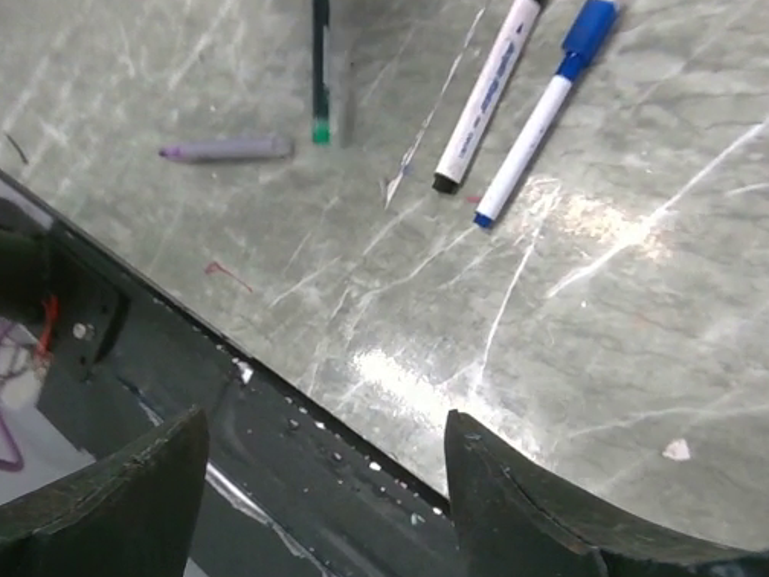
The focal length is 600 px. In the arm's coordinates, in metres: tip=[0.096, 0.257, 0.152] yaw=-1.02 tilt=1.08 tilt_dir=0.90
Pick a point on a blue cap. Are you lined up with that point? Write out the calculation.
Blue cap: at (595, 20)
Going straight down, the gripper lands at: (509, 419)
Error right in the picture ~ 0.046 m
Error up in the picture ~ 0.167 m
Picture right, in the arm's axes = (cos(yaw), sin(yaw)) = (cos(-1.02), sin(-1.02)) = (0.523, -0.852)
Picture up, in the arm's axes = (-sin(yaw), cos(yaw)) = (0.852, 0.523)
Move = error right * picture right + error up * picture up = 0.046 * (0.523, -0.852) + 0.167 * (0.852, 0.523) = (0.166, 0.048) m
Goal = tip + move = (0.096, 0.257) + (0.166, 0.048) = (0.262, 0.305) m
Length of the move = sqrt(0.166**2 + 0.048**2) = 0.173 m
Lined up (within 0.02 m)? 0.173 >= 0.02, so no
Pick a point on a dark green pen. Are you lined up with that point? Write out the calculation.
Dark green pen: at (324, 19)
Going straight down, the gripper lands at: (509, 419)
Error right in the picture ~ -0.092 m
Error up in the picture ~ 0.217 m
Picture right, in the arm's axes = (cos(yaw), sin(yaw)) = (cos(-1.02), sin(-1.02)) = (0.523, -0.852)
Picture up, in the arm's axes = (-sin(yaw), cos(yaw)) = (0.852, 0.523)
Move = error right * picture right + error up * picture up = -0.092 * (0.523, -0.852) + 0.217 * (0.852, 0.523) = (0.137, 0.192) m
Goal = tip + move = (0.096, 0.257) + (0.137, 0.192) = (0.233, 0.449) m
Length of the move = sqrt(0.137**2 + 0.192**2) = 0.236 m
Lined up (within 0.02 m)? 0.236 >= 0.02, so no
